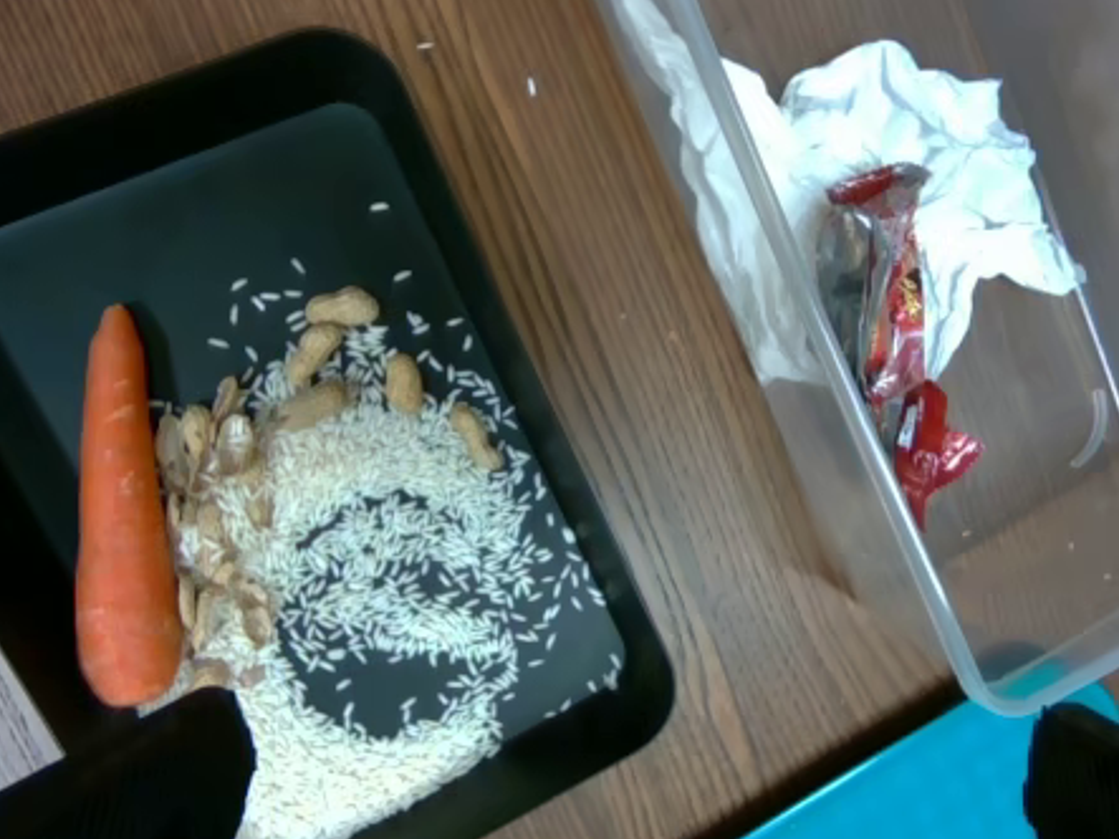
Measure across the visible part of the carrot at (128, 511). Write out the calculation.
Real size: about 13.2 cm
Opposite edges: (128, 317), (128, 706)
Size in the image = 706 - 317 = 389 px
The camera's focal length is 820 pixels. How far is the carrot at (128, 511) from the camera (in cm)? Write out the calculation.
Depth = focal length * real size / size in the image = 820 * 13.2 / 389 = 27.8 cm
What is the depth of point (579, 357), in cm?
32.6
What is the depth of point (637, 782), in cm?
34.2
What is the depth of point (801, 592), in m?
0.36
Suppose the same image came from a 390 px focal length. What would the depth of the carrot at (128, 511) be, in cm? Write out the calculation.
Depth = focal length * real size / size in the image = 390 * 13.2 / 389 = 13.2 cm
